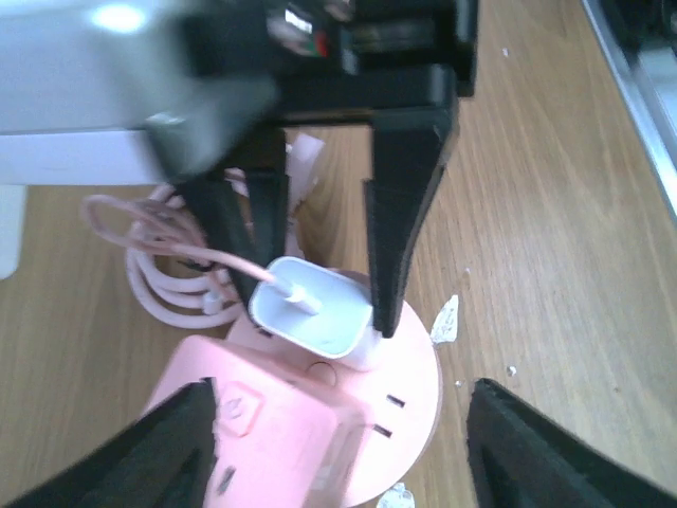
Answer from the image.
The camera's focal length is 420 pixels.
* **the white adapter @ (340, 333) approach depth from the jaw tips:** 1.6 in
